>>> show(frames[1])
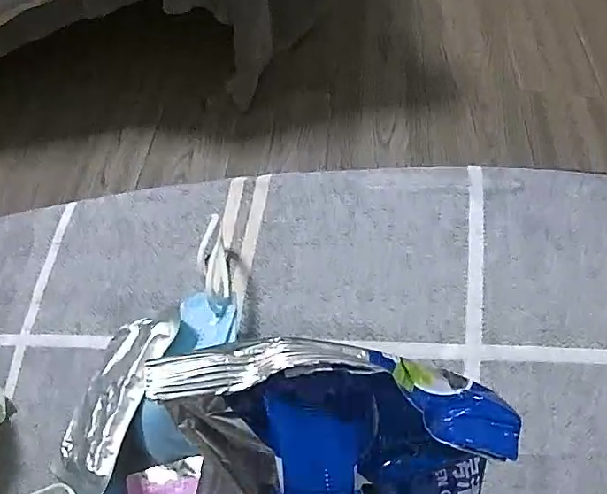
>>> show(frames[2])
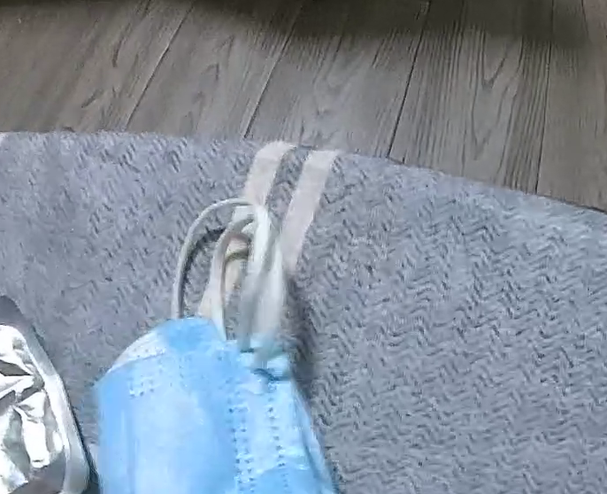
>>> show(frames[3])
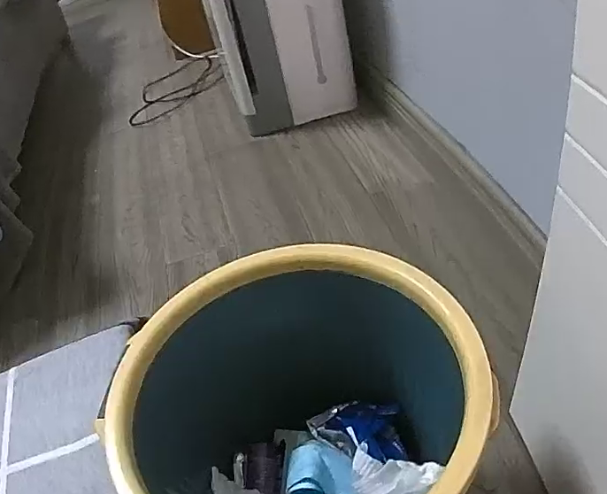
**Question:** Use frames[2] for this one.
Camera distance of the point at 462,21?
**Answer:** Around 47.9 cm

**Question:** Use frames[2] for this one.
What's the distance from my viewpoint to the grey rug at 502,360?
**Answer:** Around 13.0 cm

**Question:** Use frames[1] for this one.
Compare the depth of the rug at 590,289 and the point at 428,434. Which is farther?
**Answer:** The rug at 590,289

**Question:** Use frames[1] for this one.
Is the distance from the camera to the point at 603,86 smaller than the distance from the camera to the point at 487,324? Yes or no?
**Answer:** No

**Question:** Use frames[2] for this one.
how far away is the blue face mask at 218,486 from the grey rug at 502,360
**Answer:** Around 7.7 cm

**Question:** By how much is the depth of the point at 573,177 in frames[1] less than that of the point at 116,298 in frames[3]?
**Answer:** 56.6 cm

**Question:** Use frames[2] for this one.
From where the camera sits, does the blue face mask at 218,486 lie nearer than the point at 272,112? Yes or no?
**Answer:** Yes

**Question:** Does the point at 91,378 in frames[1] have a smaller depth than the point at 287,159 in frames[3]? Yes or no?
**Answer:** Yes

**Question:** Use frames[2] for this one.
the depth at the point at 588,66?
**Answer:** Around 44.3 cm

